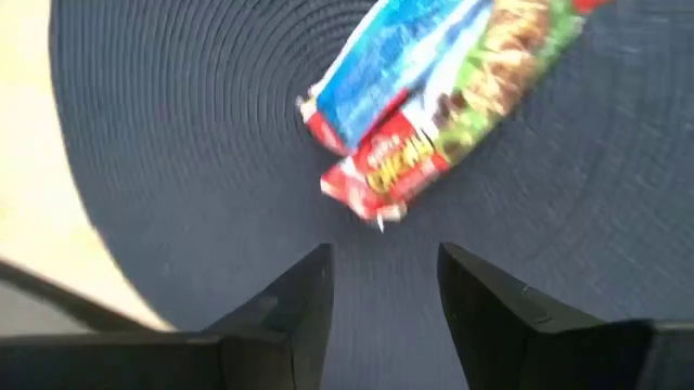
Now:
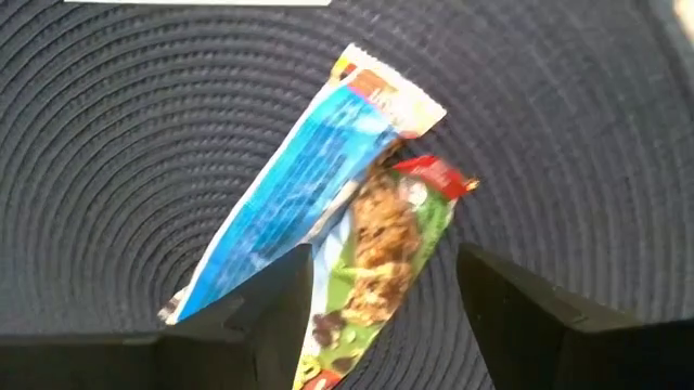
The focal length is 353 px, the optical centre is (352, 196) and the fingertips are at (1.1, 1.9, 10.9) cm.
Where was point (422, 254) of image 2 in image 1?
[552, 49]
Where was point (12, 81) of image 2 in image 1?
out of view
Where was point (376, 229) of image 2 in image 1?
[515, 14]
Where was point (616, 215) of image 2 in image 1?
out of view
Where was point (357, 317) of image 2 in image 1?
[478, 102]
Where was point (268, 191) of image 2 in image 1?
out of view
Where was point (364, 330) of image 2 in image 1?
[479, 118]
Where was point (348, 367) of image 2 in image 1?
[458, 154]
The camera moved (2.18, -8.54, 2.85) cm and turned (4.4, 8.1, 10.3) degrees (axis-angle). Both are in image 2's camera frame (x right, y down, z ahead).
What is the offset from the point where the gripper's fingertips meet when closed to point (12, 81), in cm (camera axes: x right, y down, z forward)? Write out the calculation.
In image 1: out of view, so can't triangulate
Depth ~ 13.9 cm
Right of the camera ~ -13.6 cm
Down from the camera ~ -4.6 cm
Offset = (right, down, depth) - fingertips = (-13.6, -4.6, 13.9) - (1.1, 1.9, 10.9) = (-14.7, -6.5, 3.0) cm
Between the fingers? no
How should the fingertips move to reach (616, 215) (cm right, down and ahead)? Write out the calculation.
In image 1: out of view, so can't triangulate
Depth ~ 12.6 cm
Right of the camera ~ 9.6 cm
Down from the camera ~ 0.7 cm
Offset = (right, down, depth) - fingertips = (9.6, 0.7, 12.6) - (1.1, 1.9, 10.9) = (8.5, -1.2, 1.7) cm
Between the fingers? no
